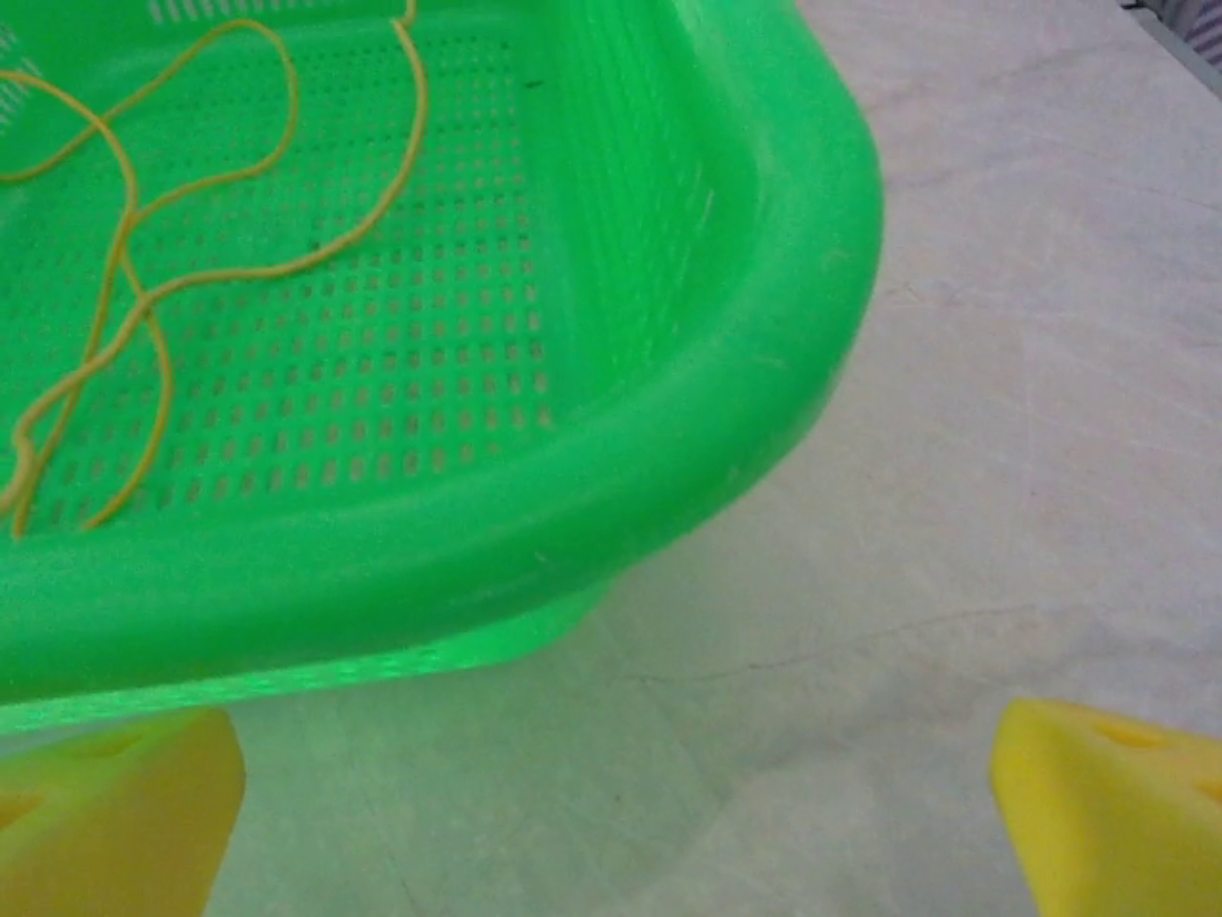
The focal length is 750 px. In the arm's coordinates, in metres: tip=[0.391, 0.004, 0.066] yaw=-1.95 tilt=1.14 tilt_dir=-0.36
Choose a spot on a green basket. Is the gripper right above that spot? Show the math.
Green basket: at (434, 430)
Going straight down, the gripper lands at: (614, 744)
Gap right in the picture ≈ -0.047 m
Gap up in the picture ≈ 0.096 m
Picture right, in the arm's axes = (cos(yaw), sin(yaw)) = (cos(-1.95), sin(-1.95)) = (-0.370, -0.929)
Picture up, in the arm's axes = (-sin(yaw), cos(yaw)) = (0.929, -0.370)
Move = gap right × picture right + gap up × picture up = -0.047 × (-0.370, -0.929) + 0.096 × (0.929, -0.370) = (0.107, 0.008) m
Target = tip + move = (0.391, 0.004) + (0.107, 0.008) = (0.498, 0.012) m
Distance to move = √(0.107² + 0.008²) = 0.107 m
Lined up (within 0.02 m)? 0.107 ≥ 0.02, so no
